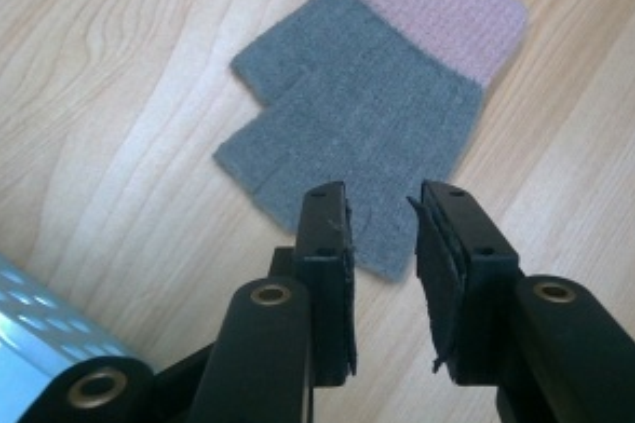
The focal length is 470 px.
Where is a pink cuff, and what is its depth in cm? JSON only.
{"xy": [452, 9], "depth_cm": 22.6}
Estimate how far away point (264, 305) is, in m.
0.074
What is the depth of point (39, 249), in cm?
18.9
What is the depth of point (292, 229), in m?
0.199
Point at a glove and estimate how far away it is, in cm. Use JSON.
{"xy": [370, 72], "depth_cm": 21.3}
